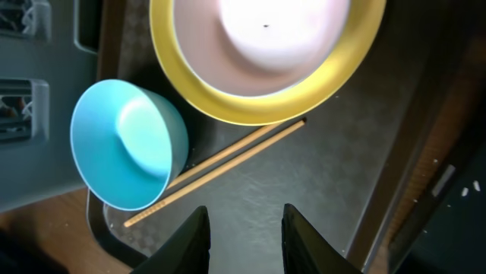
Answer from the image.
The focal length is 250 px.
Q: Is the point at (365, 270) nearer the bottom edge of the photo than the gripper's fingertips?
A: yes
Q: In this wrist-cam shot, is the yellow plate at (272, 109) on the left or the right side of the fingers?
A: right
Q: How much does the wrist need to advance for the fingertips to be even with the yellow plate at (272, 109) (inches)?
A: 4.8 in
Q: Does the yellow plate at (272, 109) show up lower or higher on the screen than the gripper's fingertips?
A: higher
